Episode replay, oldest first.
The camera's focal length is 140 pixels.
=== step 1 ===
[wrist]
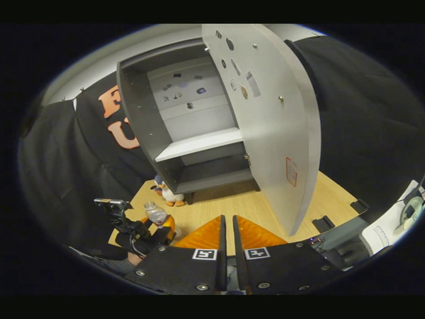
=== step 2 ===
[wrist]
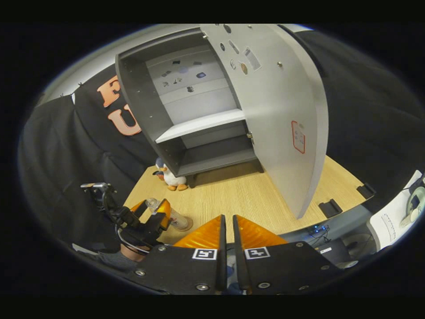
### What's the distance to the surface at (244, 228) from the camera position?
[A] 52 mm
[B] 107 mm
[B]

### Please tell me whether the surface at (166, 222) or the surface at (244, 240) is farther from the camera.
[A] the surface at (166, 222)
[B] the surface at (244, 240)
[A]

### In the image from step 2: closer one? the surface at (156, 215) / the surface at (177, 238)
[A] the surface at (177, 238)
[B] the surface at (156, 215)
[B]

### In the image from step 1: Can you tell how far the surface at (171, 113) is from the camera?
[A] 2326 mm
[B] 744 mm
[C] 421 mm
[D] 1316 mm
[B]

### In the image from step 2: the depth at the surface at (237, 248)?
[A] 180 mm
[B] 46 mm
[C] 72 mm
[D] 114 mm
[C]

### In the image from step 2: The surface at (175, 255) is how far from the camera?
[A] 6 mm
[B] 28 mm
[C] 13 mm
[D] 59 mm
[D]

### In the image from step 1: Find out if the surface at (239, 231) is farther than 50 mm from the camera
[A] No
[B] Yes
[B]

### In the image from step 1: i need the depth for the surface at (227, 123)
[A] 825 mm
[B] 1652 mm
[A]

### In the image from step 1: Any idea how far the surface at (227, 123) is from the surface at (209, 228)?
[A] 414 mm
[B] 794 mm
[B]

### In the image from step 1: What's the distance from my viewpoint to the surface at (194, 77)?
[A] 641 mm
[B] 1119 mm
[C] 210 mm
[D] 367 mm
[A]

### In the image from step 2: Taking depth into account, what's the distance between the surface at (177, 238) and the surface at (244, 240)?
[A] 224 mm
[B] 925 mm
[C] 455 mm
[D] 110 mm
[C]

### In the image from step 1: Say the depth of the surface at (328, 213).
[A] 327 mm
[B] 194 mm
[A]

